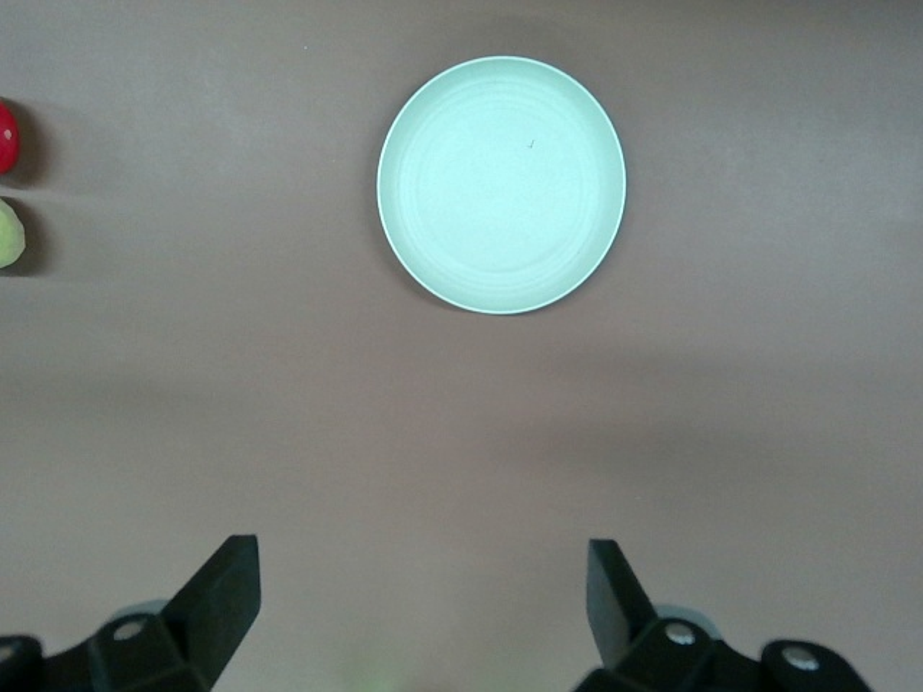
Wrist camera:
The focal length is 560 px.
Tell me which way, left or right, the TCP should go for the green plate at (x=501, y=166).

Right.

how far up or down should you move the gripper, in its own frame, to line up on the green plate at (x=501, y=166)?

Up 18.6 centimeters.

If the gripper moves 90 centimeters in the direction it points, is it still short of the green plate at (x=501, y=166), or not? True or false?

False.

